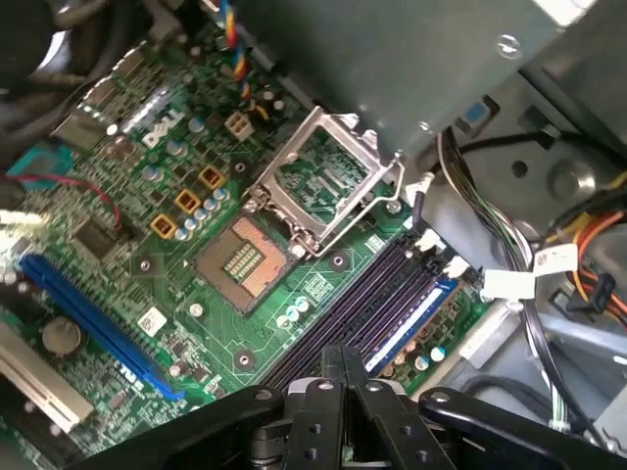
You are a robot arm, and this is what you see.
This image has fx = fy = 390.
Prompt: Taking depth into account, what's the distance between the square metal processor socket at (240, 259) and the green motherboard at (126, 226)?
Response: 2.5 inches

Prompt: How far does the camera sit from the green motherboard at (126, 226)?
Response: 8.2 inches

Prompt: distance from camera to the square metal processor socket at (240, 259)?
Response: 8.3 inches

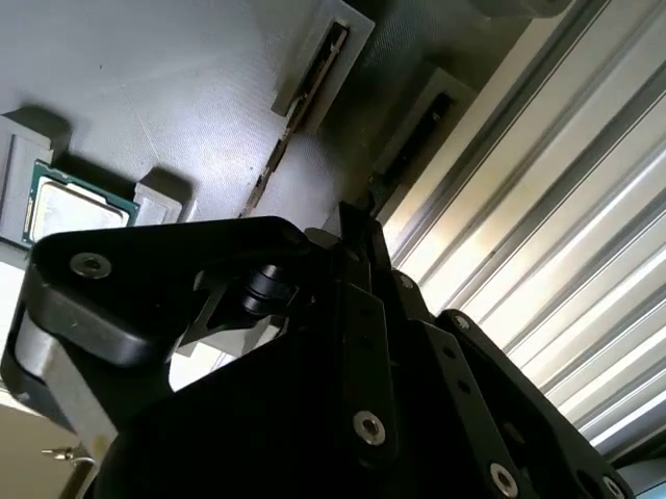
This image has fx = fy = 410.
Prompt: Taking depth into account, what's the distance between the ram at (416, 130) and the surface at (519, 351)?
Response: 5.6 inches

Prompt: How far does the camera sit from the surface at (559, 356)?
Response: 8.3 inches

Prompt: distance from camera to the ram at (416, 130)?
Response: 5.0 inches

